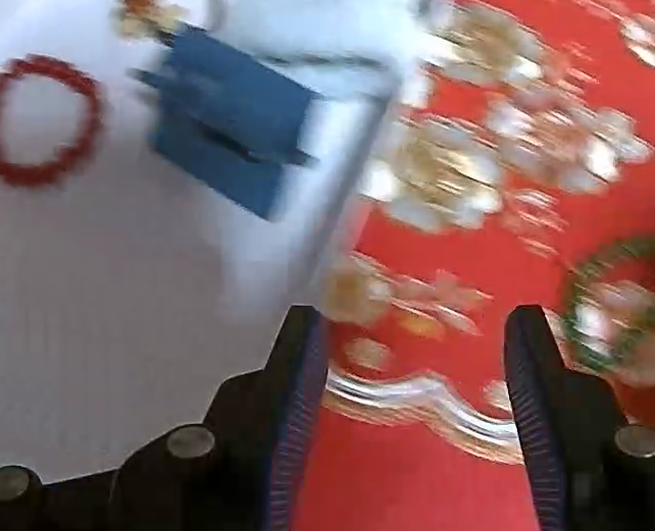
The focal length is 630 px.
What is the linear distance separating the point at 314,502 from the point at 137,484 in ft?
0.448

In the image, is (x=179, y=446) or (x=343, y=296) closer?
(x=179, y=446)

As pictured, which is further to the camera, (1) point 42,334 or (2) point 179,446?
(1) point 42,334

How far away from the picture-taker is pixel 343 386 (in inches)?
8.59

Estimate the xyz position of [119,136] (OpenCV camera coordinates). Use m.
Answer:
(-0.087, -0.051, 0.246)

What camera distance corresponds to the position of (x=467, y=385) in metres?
0.219

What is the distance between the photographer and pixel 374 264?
9.28 inches

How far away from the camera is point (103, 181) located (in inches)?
9.41

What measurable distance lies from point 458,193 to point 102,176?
144 mm

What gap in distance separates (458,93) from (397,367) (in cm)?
12.7

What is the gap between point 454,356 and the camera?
22.4 centimetres

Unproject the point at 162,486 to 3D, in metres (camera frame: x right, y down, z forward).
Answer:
(-0.022, 0.030, 0.078)

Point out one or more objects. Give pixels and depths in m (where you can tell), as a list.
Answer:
- blue pouch [231,121]: 0.198 m
- red bead bracelet [42,131]

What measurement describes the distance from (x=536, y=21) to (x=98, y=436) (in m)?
0.273

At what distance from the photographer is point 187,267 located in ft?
0.749

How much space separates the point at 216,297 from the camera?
0.738ft

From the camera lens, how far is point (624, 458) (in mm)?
72

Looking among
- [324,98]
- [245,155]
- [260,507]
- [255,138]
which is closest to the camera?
[260,507]
